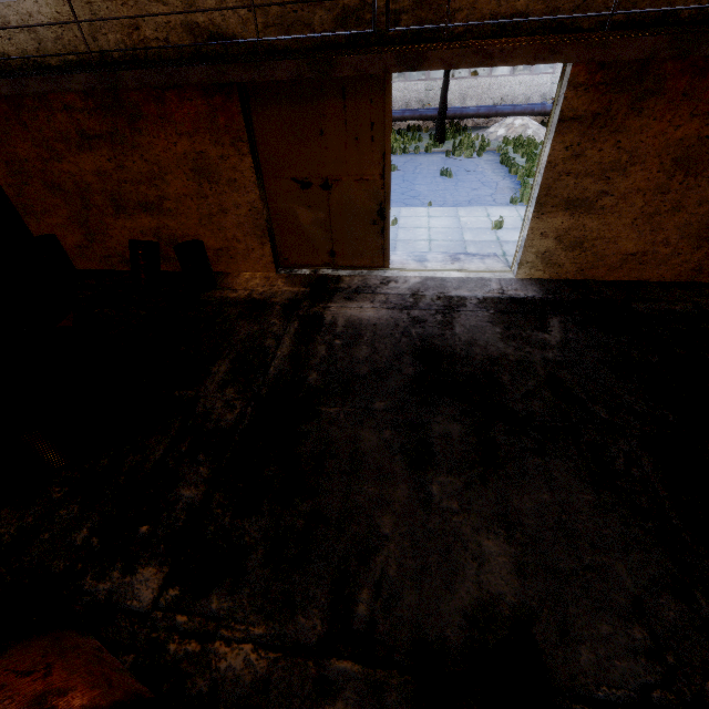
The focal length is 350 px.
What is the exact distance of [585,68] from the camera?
18.2 ft

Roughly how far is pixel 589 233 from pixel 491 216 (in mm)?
5274

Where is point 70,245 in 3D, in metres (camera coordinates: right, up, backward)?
(-7.22, 2.77, -9.01)

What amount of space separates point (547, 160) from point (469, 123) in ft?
75.4

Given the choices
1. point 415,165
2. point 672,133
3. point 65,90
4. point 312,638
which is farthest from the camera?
point 415,165

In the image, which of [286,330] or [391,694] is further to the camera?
[286,330]

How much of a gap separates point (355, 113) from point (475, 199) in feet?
26.7

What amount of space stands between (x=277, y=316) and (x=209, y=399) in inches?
92.7

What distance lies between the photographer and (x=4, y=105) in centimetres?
707

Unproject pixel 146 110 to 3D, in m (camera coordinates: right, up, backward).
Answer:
(-3.97, 4.67, -6.78)

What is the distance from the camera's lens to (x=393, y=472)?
445 centimetres

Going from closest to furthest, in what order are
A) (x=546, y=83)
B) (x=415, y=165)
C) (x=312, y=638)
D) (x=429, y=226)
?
(x=312, y=638), (x=429, y=226), (x=415, y=165), (x=546, y=83)

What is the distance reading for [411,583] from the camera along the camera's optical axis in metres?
3.52

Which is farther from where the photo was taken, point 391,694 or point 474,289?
point 474,289

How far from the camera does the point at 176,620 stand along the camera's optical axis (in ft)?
11.1

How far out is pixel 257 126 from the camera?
22.9 feet

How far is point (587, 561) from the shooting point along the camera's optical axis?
3.58 metres

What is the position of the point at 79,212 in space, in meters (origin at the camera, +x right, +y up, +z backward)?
(-6.50, 3.36, -8.37)

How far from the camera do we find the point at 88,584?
366 centimetres

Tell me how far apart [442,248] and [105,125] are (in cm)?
826

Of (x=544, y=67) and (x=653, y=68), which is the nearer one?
(x=653, y=68)

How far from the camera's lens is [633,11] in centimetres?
342

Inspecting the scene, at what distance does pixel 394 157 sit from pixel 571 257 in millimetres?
14540
